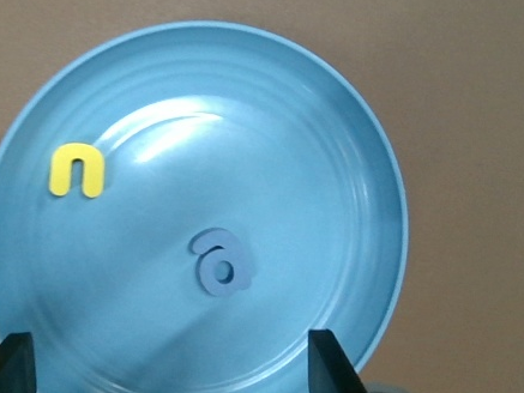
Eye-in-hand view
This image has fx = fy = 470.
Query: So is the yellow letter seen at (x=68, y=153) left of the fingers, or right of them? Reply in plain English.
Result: The yellow letter seen at (x=68, y=153) lies to the gripper's left.
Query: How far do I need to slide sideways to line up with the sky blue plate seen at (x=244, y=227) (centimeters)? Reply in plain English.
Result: Laterally, the sky blue plate seen at (x=244, y=227) lies away from the gripper tips by 3.2 centimeters right.
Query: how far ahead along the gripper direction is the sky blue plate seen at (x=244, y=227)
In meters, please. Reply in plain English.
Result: Moving straight along its axis, the tool tip reaches the level of the sky blue plate seen at (x=244, y=227) after 0.071 meters.
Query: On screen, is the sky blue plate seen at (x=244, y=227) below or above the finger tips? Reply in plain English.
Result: The sky blue plate seen at (x=244, y=227) appears above the finger tips in the frame.
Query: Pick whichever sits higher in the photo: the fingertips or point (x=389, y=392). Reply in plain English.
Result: In the photo, the fingertips appear higher than point (x=389, y=392).
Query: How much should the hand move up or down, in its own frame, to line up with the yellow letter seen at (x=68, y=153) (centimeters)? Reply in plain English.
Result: For the arm to point straight at the yellow letter seen at (x=68, y=153), its up/down shift in gripper coordinates is 6.1 centimeters up.
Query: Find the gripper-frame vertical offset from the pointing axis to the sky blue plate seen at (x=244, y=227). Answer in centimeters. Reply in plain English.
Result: The up/down move of the end effector in its own frame that lines it up with the sky blue plate seen at (x=244, y=227) is 2.2 centimeters up.
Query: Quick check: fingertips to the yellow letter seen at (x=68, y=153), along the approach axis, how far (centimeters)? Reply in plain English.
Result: The gripper's remaining advance to be level with the yellow letter seen at (x=68, y=153) is 5.1 centimeters.
